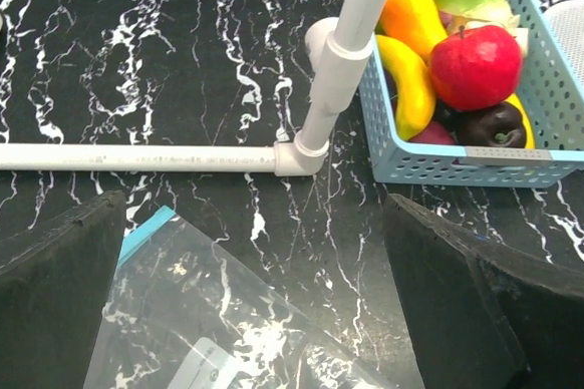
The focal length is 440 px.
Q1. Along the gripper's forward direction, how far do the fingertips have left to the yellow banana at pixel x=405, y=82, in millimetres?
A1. The yellow banana at pixel x=405, y=82: 238 mm.

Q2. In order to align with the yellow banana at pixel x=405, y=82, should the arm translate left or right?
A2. Right for the yellow banana at pixel x=405, y=82.

